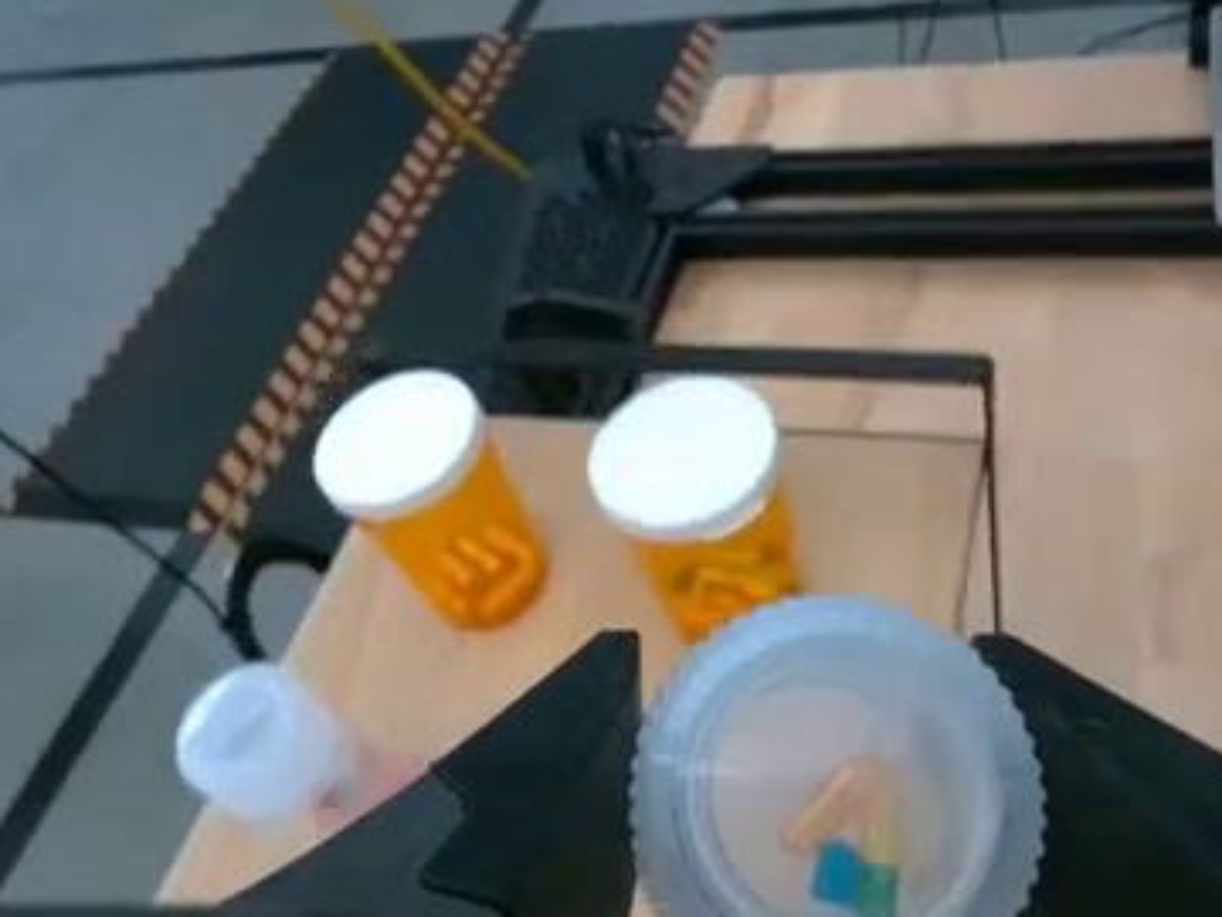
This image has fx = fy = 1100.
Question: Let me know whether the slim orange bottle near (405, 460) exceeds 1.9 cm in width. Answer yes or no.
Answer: Yes.

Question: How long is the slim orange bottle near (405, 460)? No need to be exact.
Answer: That's around 7 cm.

